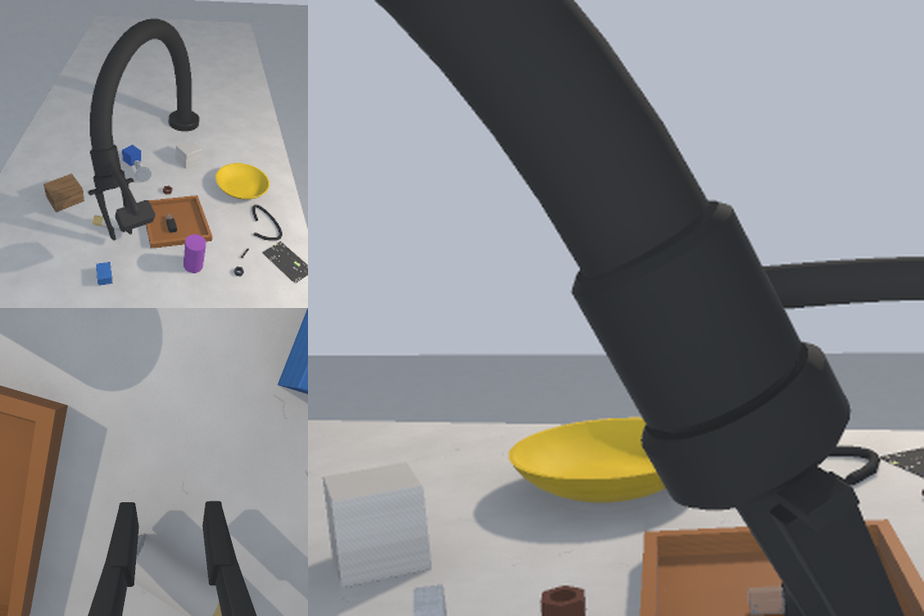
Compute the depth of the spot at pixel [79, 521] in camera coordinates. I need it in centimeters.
approx. 13.9 centimeters

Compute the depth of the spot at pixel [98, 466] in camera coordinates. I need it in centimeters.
approx. 12.9 centimeters

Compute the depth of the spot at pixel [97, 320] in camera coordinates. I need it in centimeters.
approx. 10.9 centimeters

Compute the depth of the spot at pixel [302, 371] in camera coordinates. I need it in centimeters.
approx. 9.5 centimeters

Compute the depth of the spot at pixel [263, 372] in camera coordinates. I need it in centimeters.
approx. 11.2 centimeters

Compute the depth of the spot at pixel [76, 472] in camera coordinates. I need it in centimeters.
approx. 13.0 centimeters

